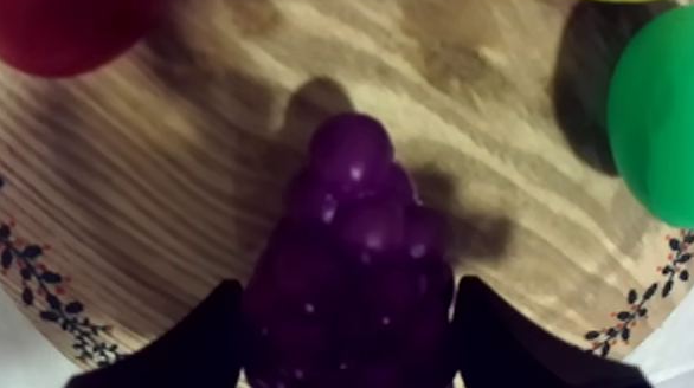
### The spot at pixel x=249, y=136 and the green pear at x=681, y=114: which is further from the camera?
The spot at pixel x=249, y=136.

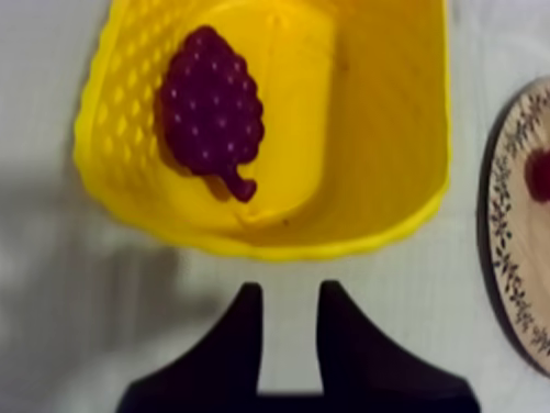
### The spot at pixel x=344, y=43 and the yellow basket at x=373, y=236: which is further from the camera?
The spot at pixel x=344, y=43.

